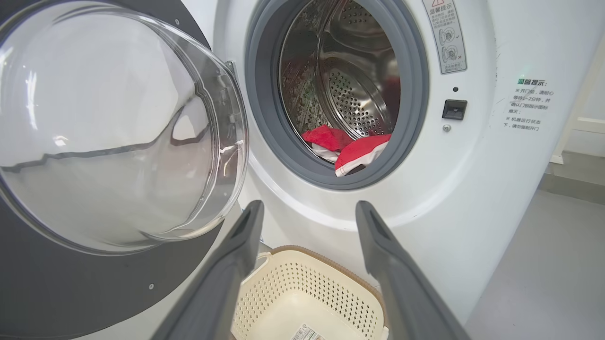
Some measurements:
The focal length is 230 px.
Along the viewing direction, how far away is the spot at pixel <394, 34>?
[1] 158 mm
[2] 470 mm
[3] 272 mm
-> 3
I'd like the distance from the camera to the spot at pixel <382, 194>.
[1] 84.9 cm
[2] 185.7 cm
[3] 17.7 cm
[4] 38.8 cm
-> 4
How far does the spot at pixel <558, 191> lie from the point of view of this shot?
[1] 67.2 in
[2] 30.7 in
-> 2
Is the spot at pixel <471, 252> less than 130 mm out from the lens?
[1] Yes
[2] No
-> 2
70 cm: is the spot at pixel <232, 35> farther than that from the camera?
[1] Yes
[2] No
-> 2
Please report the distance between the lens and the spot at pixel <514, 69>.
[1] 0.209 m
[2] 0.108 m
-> 1
